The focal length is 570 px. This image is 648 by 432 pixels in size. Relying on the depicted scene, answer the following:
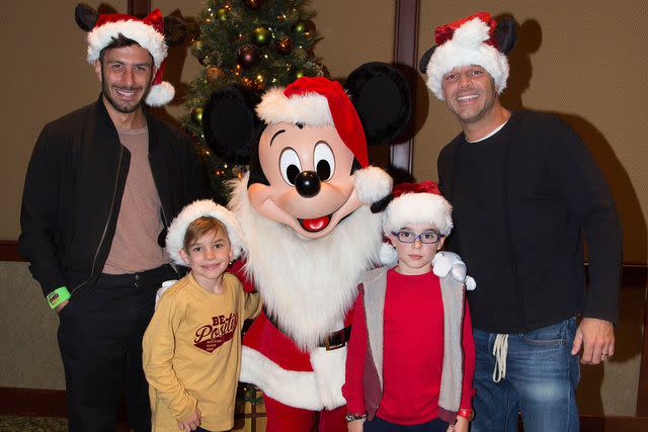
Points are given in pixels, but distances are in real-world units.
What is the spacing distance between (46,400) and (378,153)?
8.41ft

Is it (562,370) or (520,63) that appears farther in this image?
(520,63)

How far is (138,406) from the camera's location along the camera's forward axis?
2.36 meters

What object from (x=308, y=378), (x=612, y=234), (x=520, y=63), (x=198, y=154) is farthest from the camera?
(x=520, y=63)

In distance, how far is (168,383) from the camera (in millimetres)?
1915

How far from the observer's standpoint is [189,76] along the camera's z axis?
3.39 metres

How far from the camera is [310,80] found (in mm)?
2029

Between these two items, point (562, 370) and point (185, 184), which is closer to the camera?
point (562, 370)

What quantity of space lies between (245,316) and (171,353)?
0.33 meters

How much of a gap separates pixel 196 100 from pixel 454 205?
4.53ft

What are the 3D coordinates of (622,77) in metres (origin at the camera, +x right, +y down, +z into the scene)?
(1.69, -0.79, 3.21)

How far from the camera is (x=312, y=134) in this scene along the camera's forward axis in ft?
6.54

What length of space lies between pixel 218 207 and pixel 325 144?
45cm

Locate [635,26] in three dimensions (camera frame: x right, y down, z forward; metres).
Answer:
(1.75, -1.06, 3.18)

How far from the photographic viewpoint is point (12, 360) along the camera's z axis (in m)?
3.53

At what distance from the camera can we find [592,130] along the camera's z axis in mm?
3248

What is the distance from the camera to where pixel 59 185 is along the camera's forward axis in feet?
6.96

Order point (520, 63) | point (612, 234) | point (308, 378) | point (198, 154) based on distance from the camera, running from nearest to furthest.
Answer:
point (612, 234), point (308, 378), point (198, 154), point (520, 63)

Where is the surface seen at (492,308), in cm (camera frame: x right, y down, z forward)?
(56, 31, 189)

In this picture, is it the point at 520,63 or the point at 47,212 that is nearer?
the point at 47,212

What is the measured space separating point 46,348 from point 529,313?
2.97 m

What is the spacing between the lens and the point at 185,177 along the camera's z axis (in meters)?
2.36

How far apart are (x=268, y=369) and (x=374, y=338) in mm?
464
